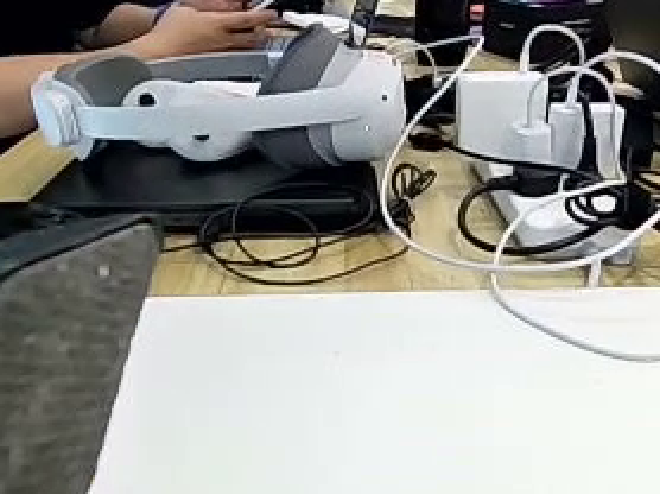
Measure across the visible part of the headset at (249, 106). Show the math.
Actual size ≈ 26.8 cm
Edge pixels: (42, 134), (403, 86)
Size in the image = √((403 − 42)² + (134 − 86)²) = 364 px
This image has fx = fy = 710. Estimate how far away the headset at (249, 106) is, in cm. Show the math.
Depth = focal length × actual size / size in the image = 710 × 26.8 / 364 = 52.3 cm
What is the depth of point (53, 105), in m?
0.52
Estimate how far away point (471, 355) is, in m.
0.39
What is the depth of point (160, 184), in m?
0.55
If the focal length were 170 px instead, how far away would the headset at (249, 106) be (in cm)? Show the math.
Depth = focal length × actual size / size in the image = 170 × 26.8 / 364 = 12.5 cm
